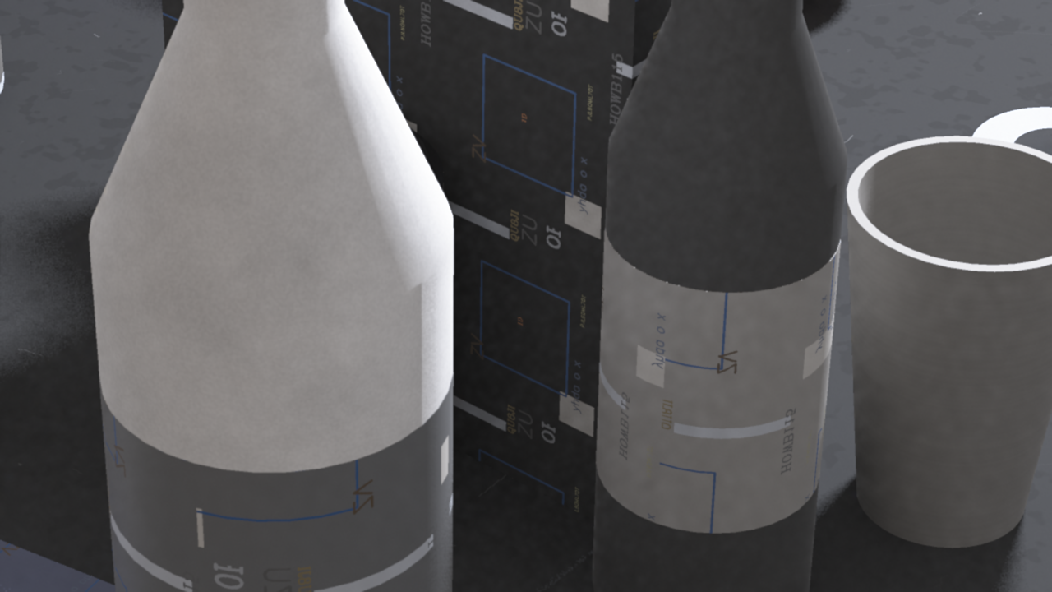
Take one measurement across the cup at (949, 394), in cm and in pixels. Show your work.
Actual size ≈ 11.5 cm
Opposite edges: (949, 136), (949, 547)
Apparent size = 547 - 136 = 411 px
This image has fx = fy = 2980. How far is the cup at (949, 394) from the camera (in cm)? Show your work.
Depth = focal length · actual size / apparent size = 2980 · 11.5 / 411 = 83.4 cm
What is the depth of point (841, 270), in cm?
95.6
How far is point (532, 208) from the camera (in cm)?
80.5
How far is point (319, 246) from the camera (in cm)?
59.2
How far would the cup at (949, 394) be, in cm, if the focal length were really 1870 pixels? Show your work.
Depth = focal length · actual size / apparent size = 1870 · 11.5 / 411 = 52.3 cm
